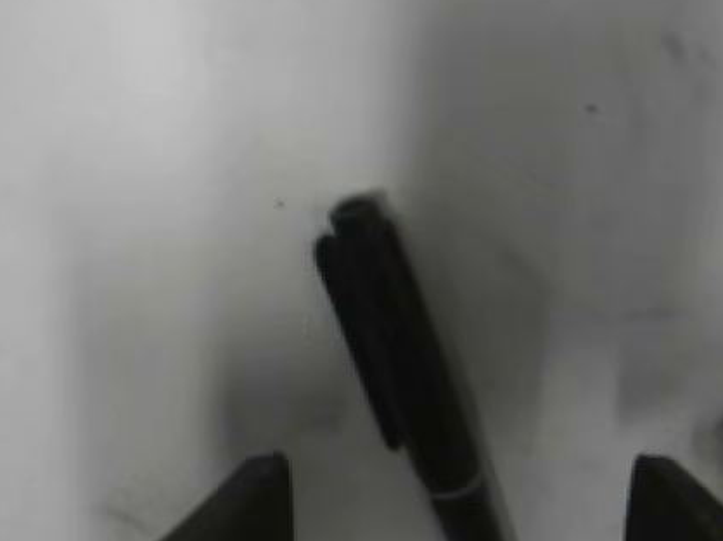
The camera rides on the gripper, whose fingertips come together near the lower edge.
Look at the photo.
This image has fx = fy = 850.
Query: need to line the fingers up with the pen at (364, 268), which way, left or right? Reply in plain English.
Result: Hmm, left.
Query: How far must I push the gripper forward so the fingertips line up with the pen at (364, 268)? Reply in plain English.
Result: Roughly 1.0 inches ahead of the tips.
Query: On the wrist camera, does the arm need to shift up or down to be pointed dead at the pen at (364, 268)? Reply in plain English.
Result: In the picture, up.
